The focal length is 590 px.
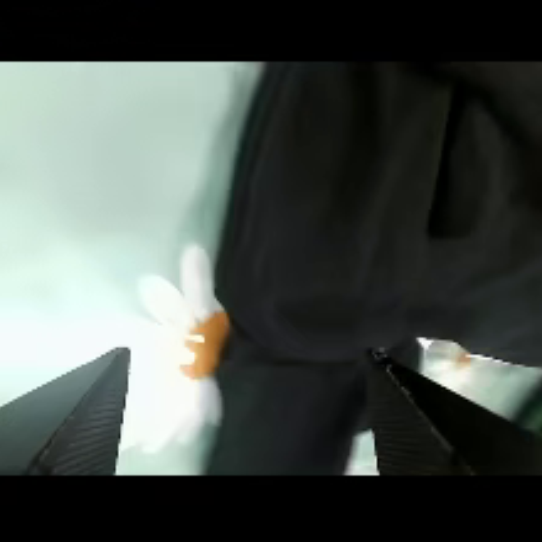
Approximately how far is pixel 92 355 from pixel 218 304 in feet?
0.192

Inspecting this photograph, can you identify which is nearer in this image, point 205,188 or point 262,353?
point 205,188

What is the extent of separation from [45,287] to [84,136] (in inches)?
2.03

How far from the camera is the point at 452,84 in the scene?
0.281 m

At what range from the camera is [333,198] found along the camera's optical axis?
0.881ft

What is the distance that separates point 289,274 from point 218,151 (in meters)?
0.081

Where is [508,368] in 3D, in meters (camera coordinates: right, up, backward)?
(0.244, -0.100, -0.612)

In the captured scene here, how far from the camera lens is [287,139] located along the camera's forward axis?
9.10 inches

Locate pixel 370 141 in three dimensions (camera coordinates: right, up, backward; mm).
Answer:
(44, 58, -266)

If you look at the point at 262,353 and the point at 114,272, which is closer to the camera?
the point at 114,272

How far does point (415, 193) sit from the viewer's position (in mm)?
305

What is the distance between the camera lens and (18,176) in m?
0.168

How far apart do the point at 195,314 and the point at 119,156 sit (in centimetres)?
8.4

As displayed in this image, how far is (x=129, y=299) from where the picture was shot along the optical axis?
0.219 meters

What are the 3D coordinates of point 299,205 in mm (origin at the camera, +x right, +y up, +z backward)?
(12, 28, -256)

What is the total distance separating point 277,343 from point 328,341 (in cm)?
3.5

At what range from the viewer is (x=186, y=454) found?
0.297 m

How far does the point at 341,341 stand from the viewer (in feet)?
1.045

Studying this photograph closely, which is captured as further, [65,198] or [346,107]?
[346,107]

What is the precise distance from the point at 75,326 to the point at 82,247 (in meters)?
0.032

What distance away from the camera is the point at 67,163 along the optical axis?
0.578 ft
